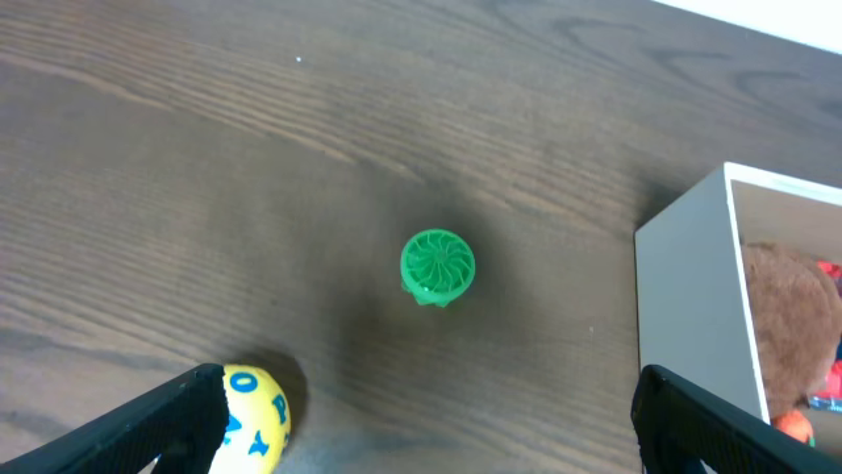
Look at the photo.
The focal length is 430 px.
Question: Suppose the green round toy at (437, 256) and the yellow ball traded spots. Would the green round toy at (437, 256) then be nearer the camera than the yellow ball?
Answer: yes

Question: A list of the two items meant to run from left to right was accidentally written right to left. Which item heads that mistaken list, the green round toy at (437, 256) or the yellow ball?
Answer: the green round toy

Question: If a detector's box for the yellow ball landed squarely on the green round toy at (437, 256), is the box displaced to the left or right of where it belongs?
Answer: right

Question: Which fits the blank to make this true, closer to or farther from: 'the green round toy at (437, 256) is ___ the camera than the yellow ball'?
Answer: farther from

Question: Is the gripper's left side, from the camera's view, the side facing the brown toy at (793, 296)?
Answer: no

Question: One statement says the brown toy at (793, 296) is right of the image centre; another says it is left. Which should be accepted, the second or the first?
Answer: the first

